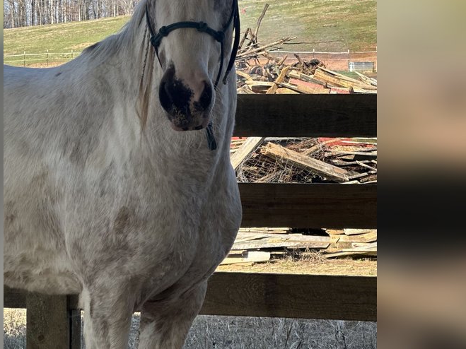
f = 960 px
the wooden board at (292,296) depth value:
3.28 meters
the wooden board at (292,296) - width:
0.14 meters
